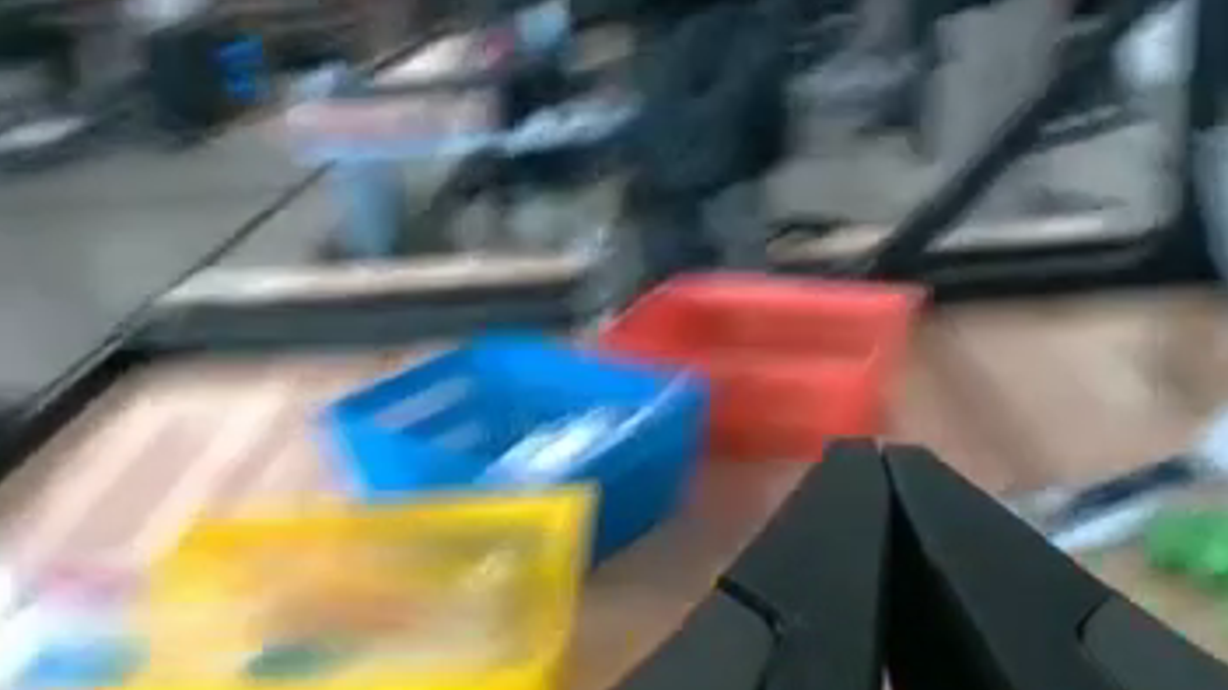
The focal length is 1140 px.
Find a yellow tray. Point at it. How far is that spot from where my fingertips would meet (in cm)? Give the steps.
Where the fingertips would meet: at (879, 517), depth ≈ 11.0 cm
Yellow tray: at (264, 569), depth ≈ 43.3 cm
Forward = object depth − fingertip depth = 43.3 − 11.0 = 32.3 cm
Right of the fingertips ≈ -20.6 cm
Down from the fingertips ≈ 7.7 cm
Straight-line distance = √(forward² + right² + down²) = √(32.3² + (-20.6)² + 7.7²) = 39.1 cm
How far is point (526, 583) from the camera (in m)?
0.432
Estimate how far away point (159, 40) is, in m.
3.966
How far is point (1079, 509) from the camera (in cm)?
50.4
